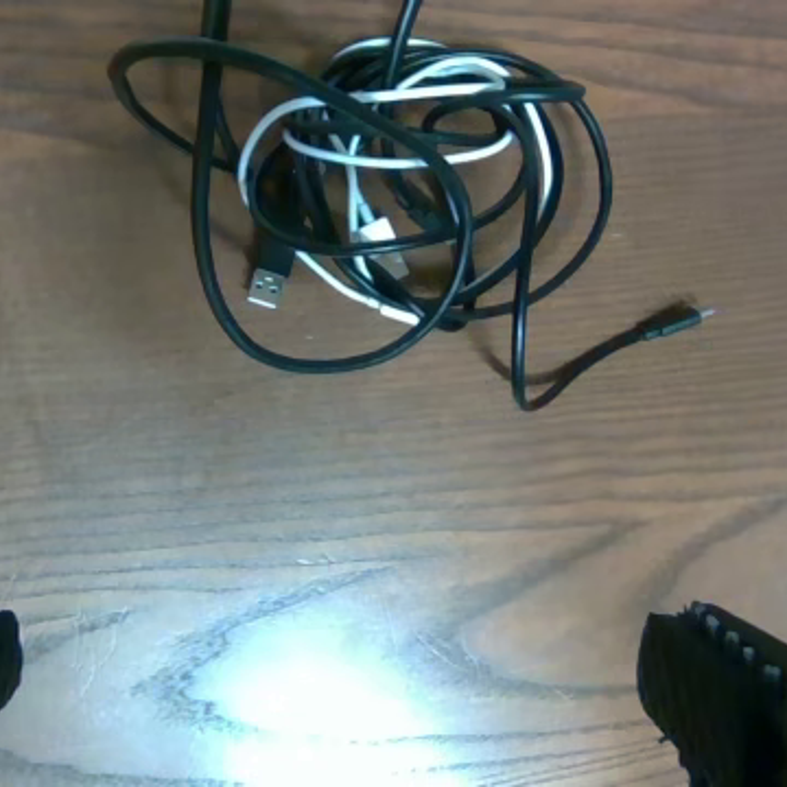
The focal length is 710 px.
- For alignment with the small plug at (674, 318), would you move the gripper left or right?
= right
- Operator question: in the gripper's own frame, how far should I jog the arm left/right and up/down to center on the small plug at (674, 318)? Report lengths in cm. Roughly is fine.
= right: 15, then down: 4
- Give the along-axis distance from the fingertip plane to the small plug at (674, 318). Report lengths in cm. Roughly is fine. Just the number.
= 23
